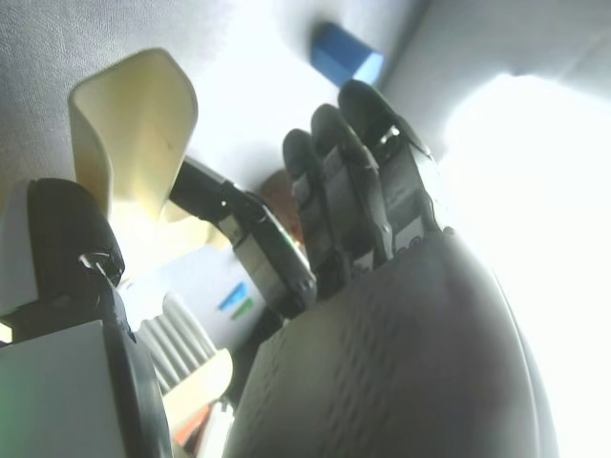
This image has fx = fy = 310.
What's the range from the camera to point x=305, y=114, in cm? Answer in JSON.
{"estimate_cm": 25.1}
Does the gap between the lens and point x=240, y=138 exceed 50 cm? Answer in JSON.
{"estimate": false}
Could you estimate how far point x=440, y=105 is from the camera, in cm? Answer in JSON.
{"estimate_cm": 31.3}
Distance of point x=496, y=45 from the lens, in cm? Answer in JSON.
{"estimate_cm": 25.7}
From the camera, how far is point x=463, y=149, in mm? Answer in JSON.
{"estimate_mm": 324}
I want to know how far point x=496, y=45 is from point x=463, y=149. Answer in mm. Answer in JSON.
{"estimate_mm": 95}
